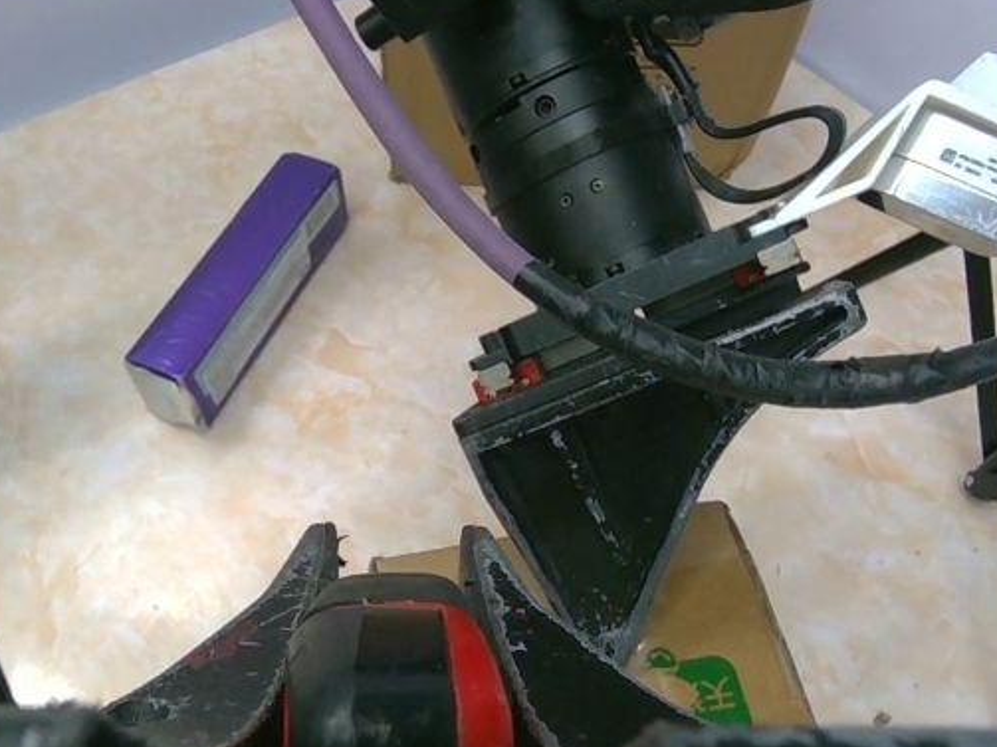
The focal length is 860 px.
Of the right or left border of the picture, which does the box at <708, 658> sit away from?
left
Drag the purple carton at <201, 341> horizontally toward the nearest side edge of the frame. Which of its sides is at the back, right or left?
right
